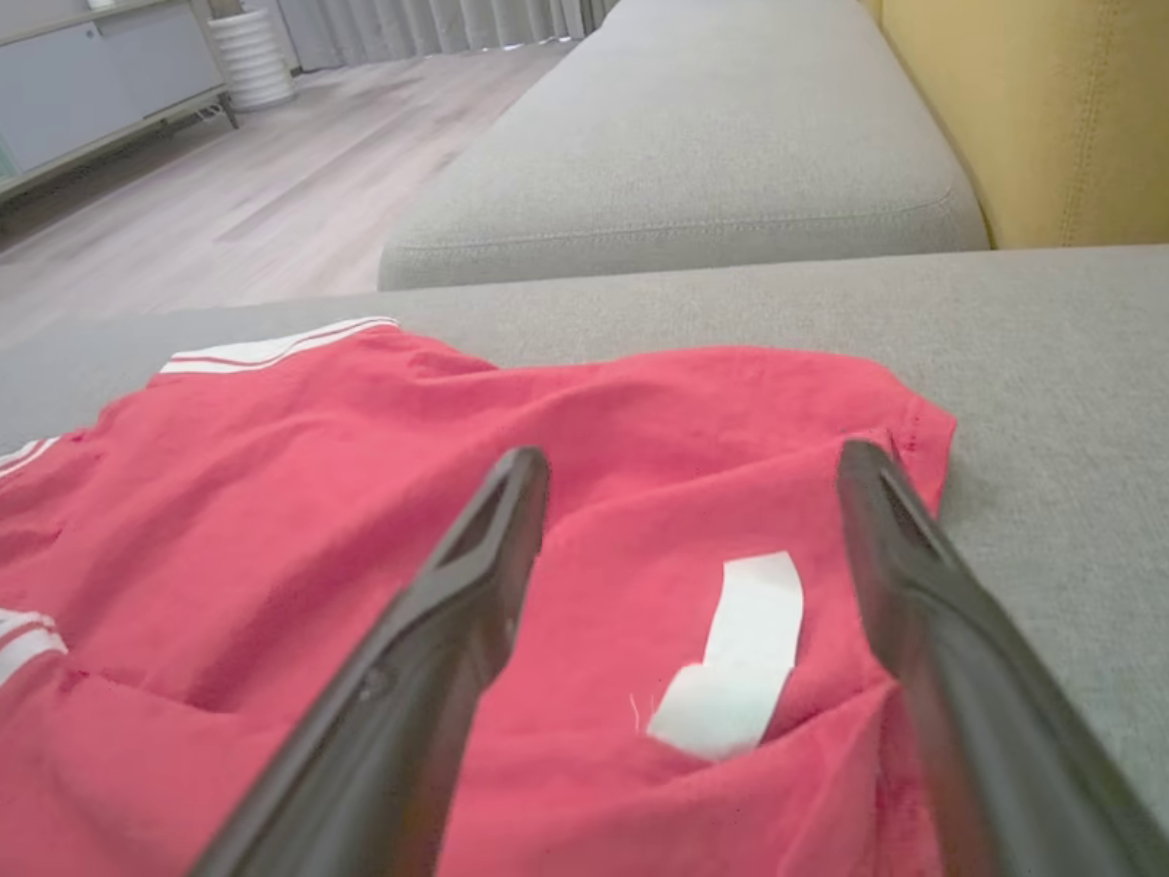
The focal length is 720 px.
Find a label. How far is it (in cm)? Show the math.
Pixel: (741, 643)
Edge pixels: (694, 755), (789, 556)
Span in the image = √((789 − 694)² + (755 − 556)²) = 221 px
Actual span ≈ 6.1 cm
Depth = focal length × actual span ÷ span in the image = 720 × 6.1 ÷ 221 = 19.9 cm
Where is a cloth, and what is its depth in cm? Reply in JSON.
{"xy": [330, 484], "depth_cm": 28.4}
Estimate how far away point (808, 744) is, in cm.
16.6
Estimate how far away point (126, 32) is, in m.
2.34
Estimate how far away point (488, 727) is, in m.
0.19
